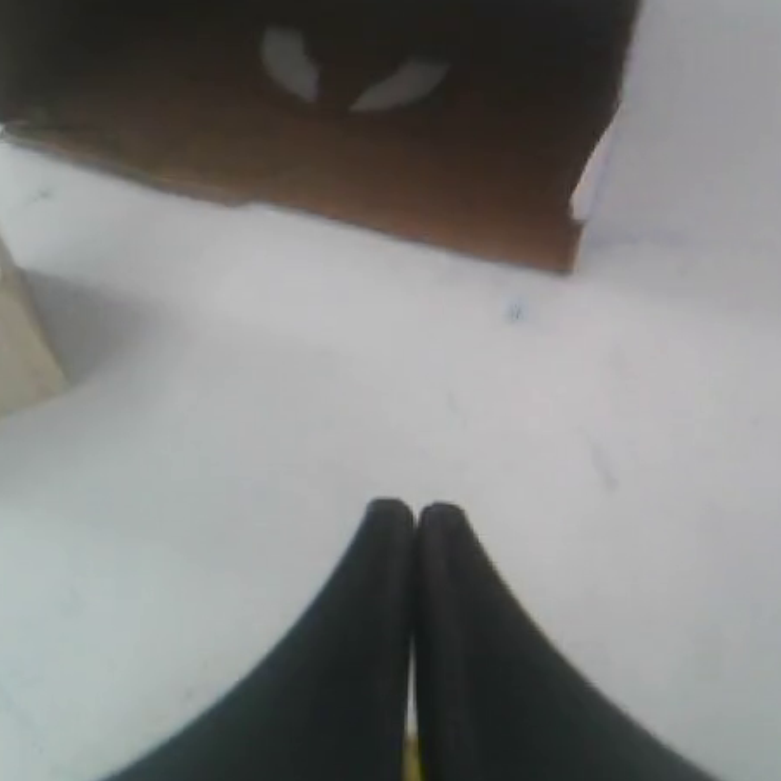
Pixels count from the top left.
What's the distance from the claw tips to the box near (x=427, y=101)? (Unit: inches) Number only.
11.0
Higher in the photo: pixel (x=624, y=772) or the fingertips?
the fingertips
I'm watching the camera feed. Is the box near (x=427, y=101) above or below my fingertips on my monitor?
above
